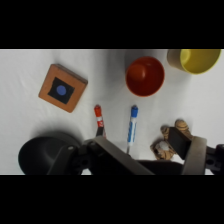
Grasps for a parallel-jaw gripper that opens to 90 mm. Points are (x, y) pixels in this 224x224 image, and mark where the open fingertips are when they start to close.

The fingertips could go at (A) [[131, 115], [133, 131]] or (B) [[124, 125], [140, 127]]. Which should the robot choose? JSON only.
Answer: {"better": "B", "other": "too_narrow"}

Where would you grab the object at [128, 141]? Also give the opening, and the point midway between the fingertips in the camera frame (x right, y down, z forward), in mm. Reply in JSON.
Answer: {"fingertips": [[125, 126], [138, 126]], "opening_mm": 40, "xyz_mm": [60, 40, 369]}

